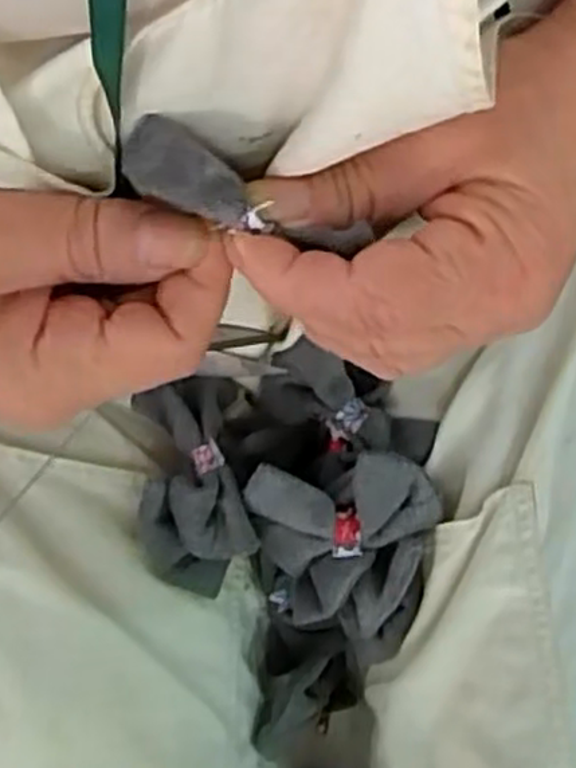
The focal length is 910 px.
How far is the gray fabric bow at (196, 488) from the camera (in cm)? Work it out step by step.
Edges: (185, 379), (212, 598)
True size ~ 8.4 cm
Size in pixels = sqrt((212 - 185)**2 + (598 - 379)**2) = 221 px
Depth = focal length * true size / size in pixels = 910 * 8.4 / 221 = 34.6 cm
